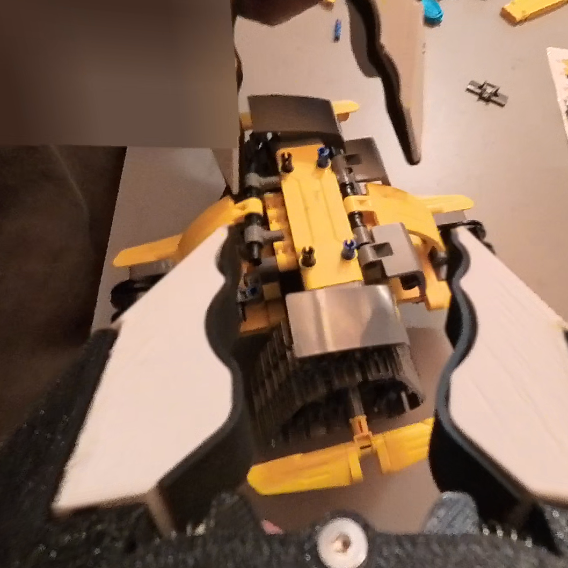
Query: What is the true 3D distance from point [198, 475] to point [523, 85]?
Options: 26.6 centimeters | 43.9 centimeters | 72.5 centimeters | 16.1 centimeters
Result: 43.9 centimeters
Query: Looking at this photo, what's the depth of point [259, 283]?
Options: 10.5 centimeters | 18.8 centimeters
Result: 18.8 centimeters
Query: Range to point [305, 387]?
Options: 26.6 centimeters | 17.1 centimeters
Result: 17.1 centimeters
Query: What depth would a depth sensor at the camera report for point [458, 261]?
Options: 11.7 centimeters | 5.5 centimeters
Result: 11.7 centimeters
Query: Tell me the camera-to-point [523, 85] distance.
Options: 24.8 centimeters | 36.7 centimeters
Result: 36.7 centimeters
